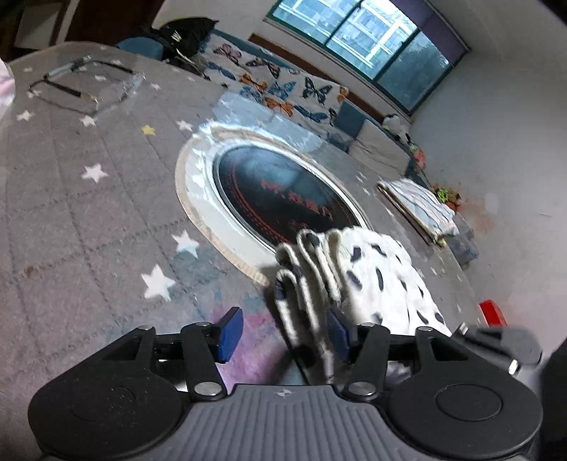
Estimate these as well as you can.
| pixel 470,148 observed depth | 75 inches. |
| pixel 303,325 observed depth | 7 inches. |
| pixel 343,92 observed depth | 69 inches. |
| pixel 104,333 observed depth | 4 inches. |
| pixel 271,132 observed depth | 18 inches. |
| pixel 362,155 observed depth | 80 inches. |
